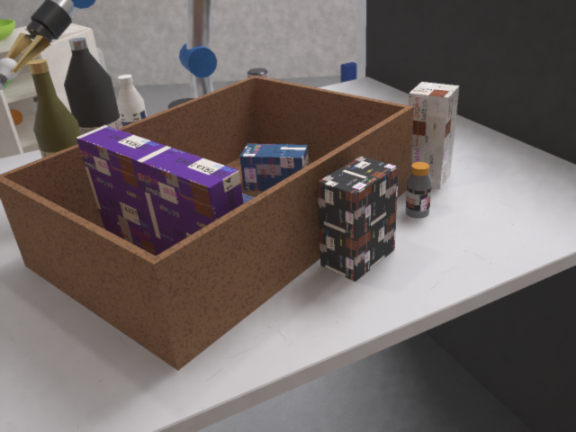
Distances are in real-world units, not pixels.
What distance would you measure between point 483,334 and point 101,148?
1.197 metres

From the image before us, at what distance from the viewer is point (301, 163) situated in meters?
1.077

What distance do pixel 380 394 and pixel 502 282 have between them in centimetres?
92.4

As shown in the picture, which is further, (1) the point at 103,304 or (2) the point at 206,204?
(1) the point at 103,304

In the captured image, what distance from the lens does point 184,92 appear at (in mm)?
4268

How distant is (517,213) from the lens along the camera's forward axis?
3.281ft

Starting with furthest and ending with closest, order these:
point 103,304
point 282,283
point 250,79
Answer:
point 250,79 > point 282,283 > point 103,304

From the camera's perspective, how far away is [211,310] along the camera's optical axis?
2.417ft

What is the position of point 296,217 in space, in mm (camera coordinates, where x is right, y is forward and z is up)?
(13, 828, -2)

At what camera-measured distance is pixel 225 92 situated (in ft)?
3.867

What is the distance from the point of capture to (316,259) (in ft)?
2.979

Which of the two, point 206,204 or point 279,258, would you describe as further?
point 279,258

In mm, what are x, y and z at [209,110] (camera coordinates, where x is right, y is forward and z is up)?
(-164, 1158, 220)

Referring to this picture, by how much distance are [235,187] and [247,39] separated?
3760mm

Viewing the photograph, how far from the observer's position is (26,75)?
2265 millimetres

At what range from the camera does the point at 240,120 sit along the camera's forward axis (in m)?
1.240

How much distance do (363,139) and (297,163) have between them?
0.650 ft
